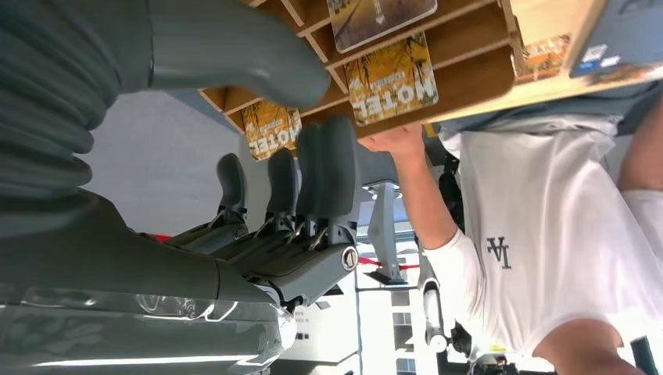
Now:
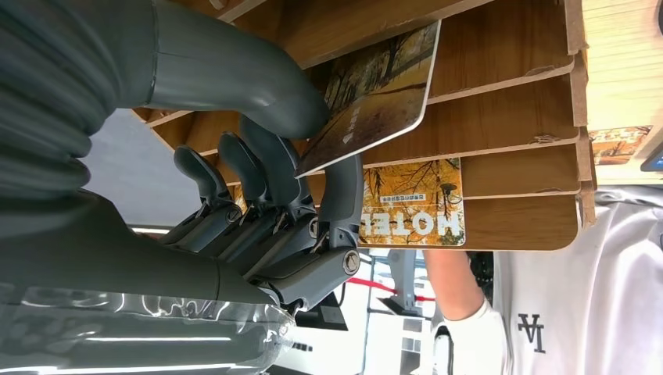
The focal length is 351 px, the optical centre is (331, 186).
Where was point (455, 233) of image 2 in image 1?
[430, 94]
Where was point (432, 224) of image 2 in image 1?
[412, 92]
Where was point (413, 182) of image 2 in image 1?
[393, 66]
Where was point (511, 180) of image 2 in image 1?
[464, 44]
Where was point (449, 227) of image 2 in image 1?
[425, 91]
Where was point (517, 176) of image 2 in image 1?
[468, 40]
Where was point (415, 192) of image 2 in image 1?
[396, 72]
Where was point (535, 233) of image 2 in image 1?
[487, 88]
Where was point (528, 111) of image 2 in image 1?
out of view
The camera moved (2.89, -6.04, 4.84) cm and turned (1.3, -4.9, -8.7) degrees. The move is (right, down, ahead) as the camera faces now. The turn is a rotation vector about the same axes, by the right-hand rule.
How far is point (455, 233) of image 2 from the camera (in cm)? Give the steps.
Match in image 1: (430, 94)
Lens distortion: small
With the camera's turn undone = (430, 94) rotated by (-1.3, 4.9, 8.7) degrees = (475, 119)
Parallax in y = 119 − 233 = -114 px
Pixels from centre = 119 − 186 = -67 px
Depth = (focal length × move down − pixels from centre × move ahead) / parallax = (351 × (-6.04) − (-67) × 4.84) / (-114) = (-2120.04 − (-324.28)) / (-114) = -1795.76 / (-114) = 15.8 cm
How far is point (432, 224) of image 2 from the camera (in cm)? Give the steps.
Match in image 1: (412, 92)
Lens distortion: small
With the camera's turn undone = (412, 92) rotated by (-1.3, 4.9, 8.7) degrees = (457, 114)
Parallax in y = 114 − 224 = -110 px
Pixels from centre = 114 − 186 = -72 px
Depth = (focal length × move down − pixels from centre × move ahead) / parallax = (351 × (-6.04) − (-72) × 4.84) / (-110) = (-2120.04 − (-348.48)) / (-110) = -1771.56 / (-110) = 16.1 cm
